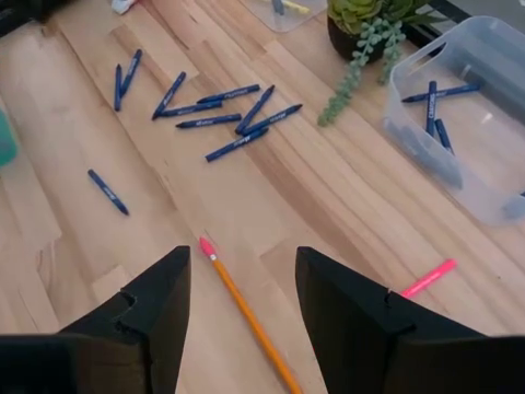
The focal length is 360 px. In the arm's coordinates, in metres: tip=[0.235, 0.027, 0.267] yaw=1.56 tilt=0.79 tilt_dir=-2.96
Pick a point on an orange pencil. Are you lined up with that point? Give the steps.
Orange pencil: pixel (244, 306)
Spot straight below the gripper: (277, 326)
Gap right in the picture ≈ -0.032 m
Gap up in the picture ≈ 0.021 m
Picture right, in the arm's axes = (cos(yaw), sin(yaw)) = (cos(1.56), sin(1.56)) = (0.011, 1.000)
Picture up, in the arm's axes = (-sin(yaw), cos(yaw)) = (-1.000, 0.011)
Move = gap right × picture right + gap up × picture up = -0.032 × (0.011, 1.000) + 0.021 × (-1.000, 0.011) = (-0.021, -0.032) m
New position = tip + move = (0.235, 0.027) + (-0.021, -0.032) = (0.214, -0.005) m
Length of the move = √((-0.021)² + (-0.032)²) = 0.038 m
Lined up (within 0.02 m)? 0.038 ≥ 0.02, so no
